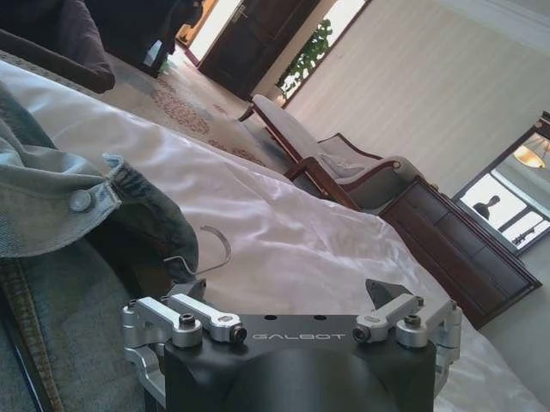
<question>What depth would a depth sensor at the camera report for the spot at pixel <432, 168> in m?</question>
<answer>approximately 3.19 metres</answer>
<question>I want the one farther from the camera, the spot at pixel <219, 75> or the jacket at <61, 206>.</question>
<answer>the spot at pixel <219, 75></answer>
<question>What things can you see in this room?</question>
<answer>There is a denim garment on a hanger, a bed with white bedding, an upholstered wooden chaise, a dark wooden cabinet, a mirror, a green plant, a door and a patterned carpet.</answer>
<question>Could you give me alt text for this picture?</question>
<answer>A tilted view from a robot gripper over a white bed, with a piece of denim clothing on one side and wooden furniture in the background.</answer>
<question>How far does the camera sit from the spot at pixel <181, 54> in m?</question>
<answer>approximately 4.44 metres</answer>
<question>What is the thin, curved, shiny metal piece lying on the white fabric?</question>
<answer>It is the hook of a clothes hanger.</answer>
<question>Is the gap between the camera and the spot at pixel <55, 100> smaller than 0.23 metres? (Y/N)</question>
<answer>N</answer>
